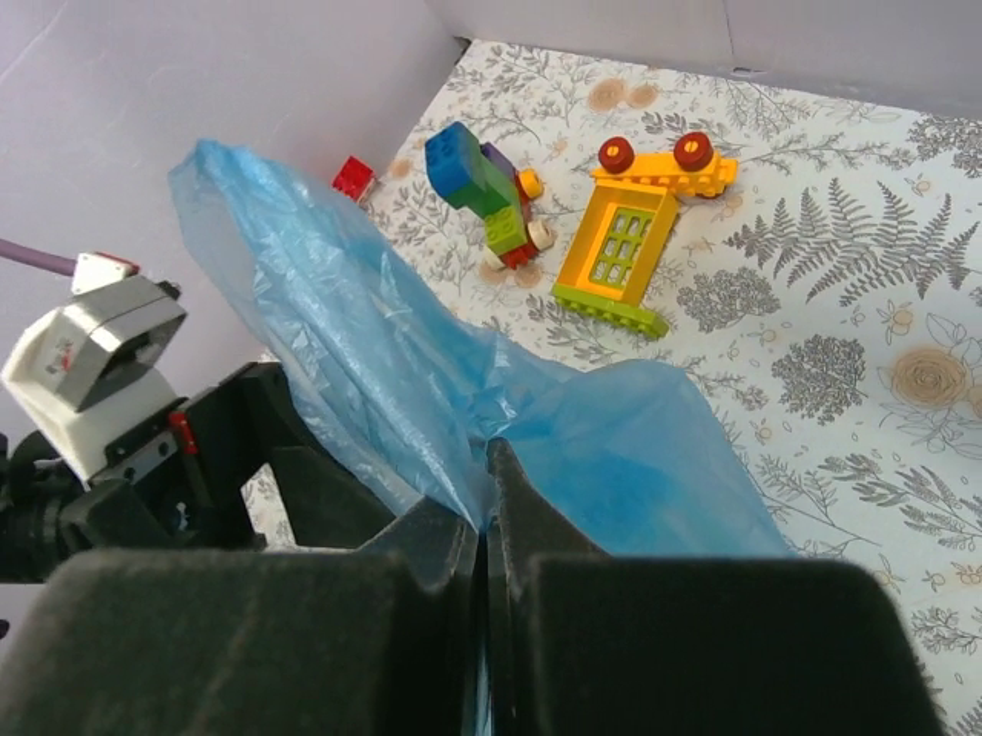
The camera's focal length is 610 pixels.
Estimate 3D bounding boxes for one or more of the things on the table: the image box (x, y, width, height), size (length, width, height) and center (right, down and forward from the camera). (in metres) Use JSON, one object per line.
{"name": "orange toy car base", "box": [552, 132, 186, 205], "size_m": [0.147, 0.109, 0.061], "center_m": [0.115, -0.106, 0.484]}

